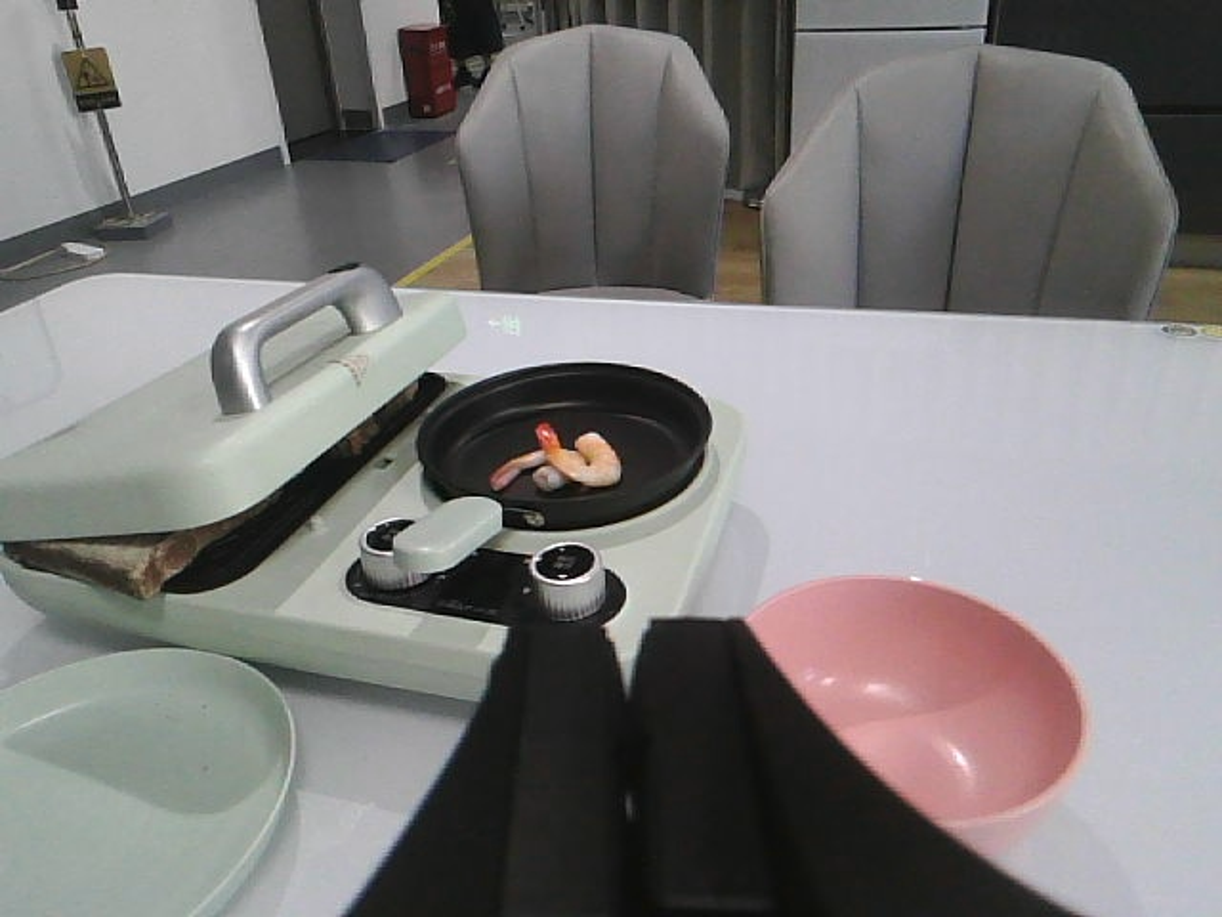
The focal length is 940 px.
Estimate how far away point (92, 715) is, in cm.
44.7
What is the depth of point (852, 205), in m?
1.248
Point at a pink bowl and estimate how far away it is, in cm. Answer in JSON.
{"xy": [927, 679], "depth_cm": 41.3}
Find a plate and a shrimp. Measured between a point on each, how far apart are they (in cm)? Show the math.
Plate: at (146, 759), depth ~ 42.1 cm
Shrimp: at (592, 463), depth ~ 50.8 cm
Difference across the image ~ 23.6 cm
Depth difference = 50.8 - 42.1 = 8.7 cm
Distance = sqrt(difference across the image**2 + depth difference**2) = sqrt(23.6**2 + 8.7**2) = 25.2 cm
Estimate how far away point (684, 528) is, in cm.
46.2
